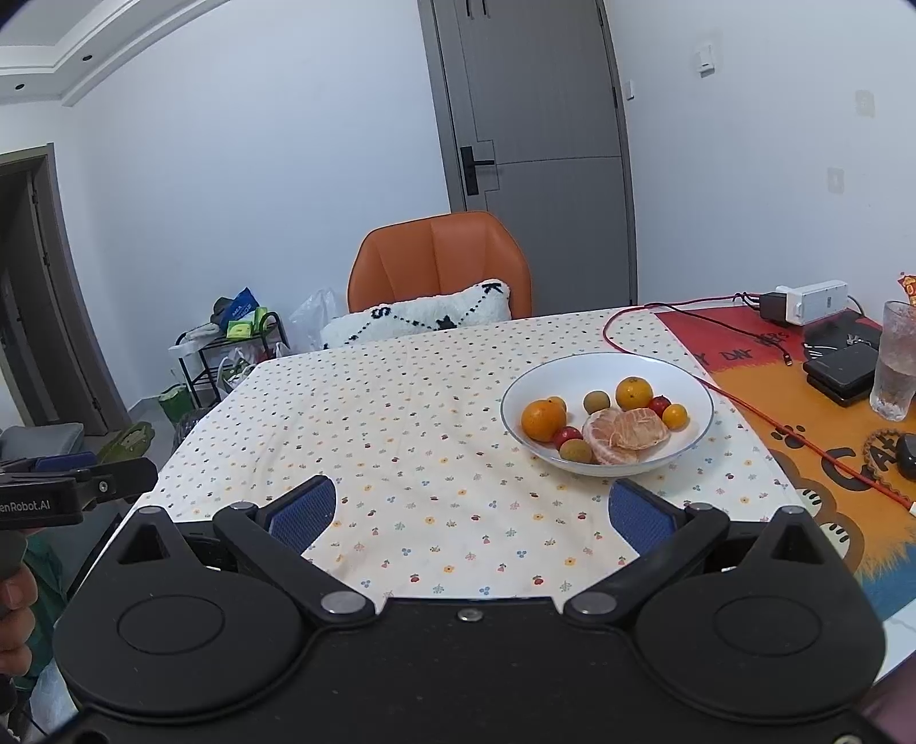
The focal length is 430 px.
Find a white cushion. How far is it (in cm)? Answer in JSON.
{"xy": [423, 315], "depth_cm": 103.8}
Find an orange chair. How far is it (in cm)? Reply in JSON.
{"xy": [441, 264], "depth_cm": 113.9}
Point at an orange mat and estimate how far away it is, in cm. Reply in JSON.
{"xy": [802, 412], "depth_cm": 37.4}
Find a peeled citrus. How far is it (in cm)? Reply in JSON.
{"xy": [627, 434], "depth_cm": 35.0}
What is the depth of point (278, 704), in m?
0.034
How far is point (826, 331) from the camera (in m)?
0.529
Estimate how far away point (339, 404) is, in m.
0.549
